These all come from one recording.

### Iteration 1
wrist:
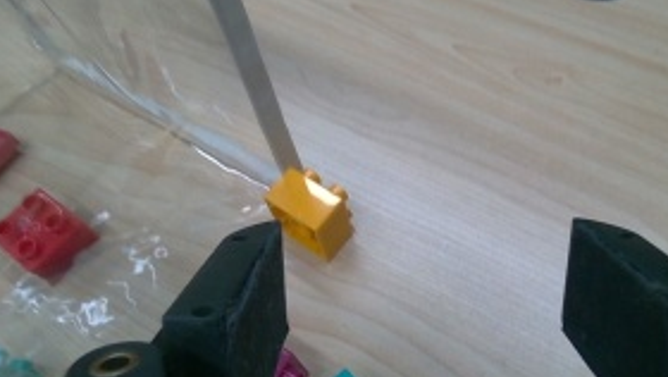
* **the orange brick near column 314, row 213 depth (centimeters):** 22
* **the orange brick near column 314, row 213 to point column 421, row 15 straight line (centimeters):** 17
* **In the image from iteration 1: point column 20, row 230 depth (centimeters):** 25
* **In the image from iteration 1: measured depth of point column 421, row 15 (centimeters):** 33

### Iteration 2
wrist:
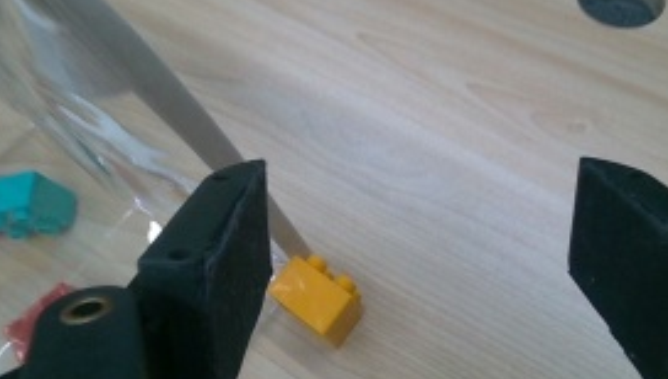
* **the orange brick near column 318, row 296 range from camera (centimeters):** 22
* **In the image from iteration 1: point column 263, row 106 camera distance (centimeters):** 21
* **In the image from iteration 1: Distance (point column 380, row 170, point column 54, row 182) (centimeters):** 18
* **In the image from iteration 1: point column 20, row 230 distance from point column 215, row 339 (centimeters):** 22
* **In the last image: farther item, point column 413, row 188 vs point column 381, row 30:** point column 381, row 30
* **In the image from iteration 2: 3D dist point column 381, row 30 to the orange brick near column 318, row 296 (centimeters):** 17
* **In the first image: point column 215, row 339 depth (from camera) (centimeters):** 7
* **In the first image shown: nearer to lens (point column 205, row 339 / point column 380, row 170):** point column 205, row 339
